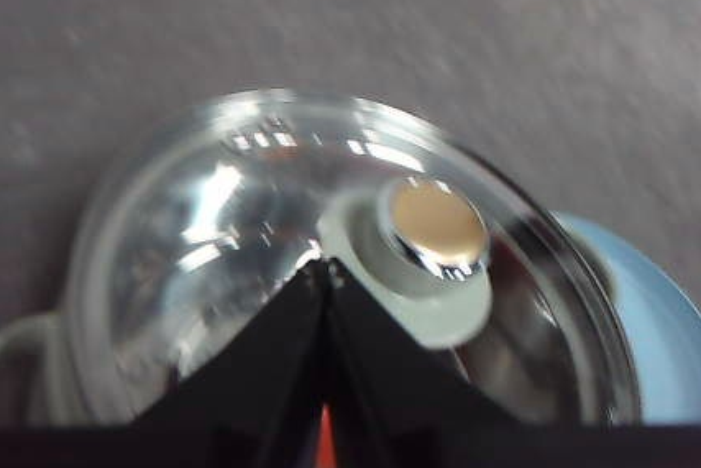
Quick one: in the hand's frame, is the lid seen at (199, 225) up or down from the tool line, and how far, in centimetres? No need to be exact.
It's 9 cm down.

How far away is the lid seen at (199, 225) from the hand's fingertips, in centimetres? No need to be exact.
The fingertips are 22 cm from the lid.

